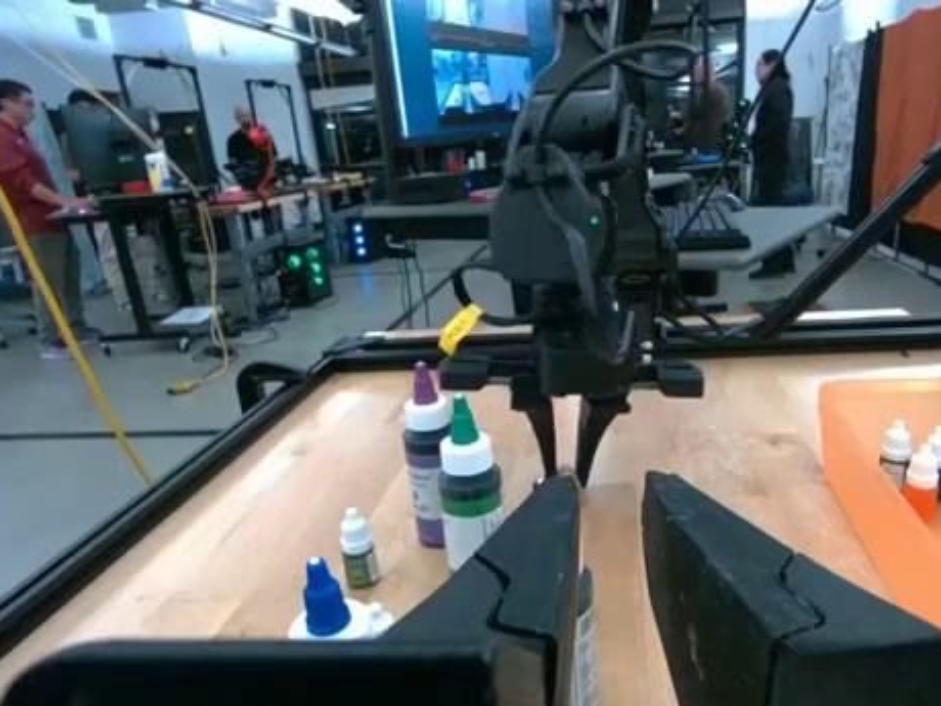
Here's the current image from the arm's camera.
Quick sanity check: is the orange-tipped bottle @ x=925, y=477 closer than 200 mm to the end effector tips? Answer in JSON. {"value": false}
